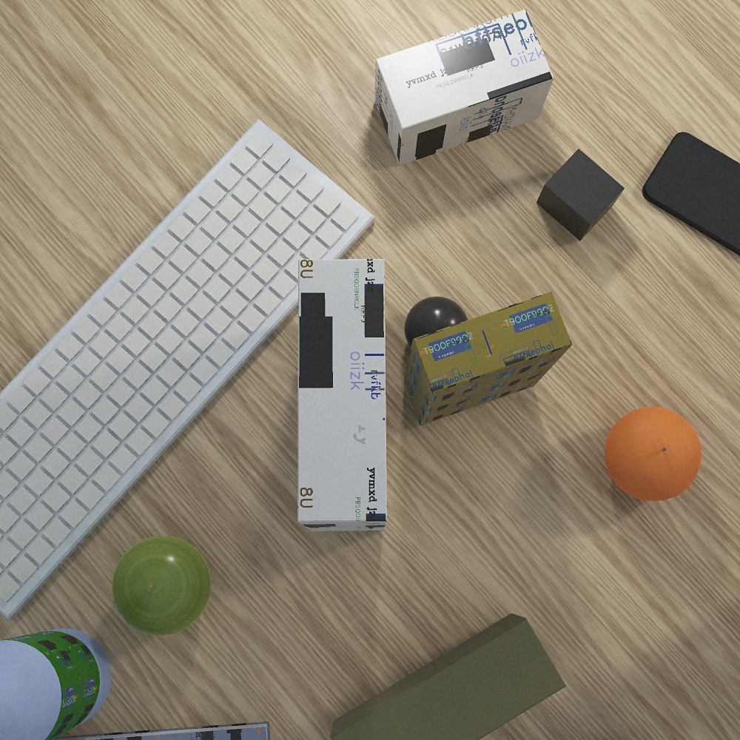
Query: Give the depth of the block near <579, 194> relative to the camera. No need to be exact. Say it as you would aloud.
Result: Ninety-two centimetres.
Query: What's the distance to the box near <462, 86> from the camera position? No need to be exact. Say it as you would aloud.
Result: Ninety centimetres.
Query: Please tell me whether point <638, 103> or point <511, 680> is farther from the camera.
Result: Point <638, 103>.
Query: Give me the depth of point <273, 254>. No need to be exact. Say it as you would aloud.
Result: Ninety-four centimetres.
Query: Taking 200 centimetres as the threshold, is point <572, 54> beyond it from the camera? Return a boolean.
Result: False
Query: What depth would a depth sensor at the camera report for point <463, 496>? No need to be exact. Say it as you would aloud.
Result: Ninety-three centimetres.
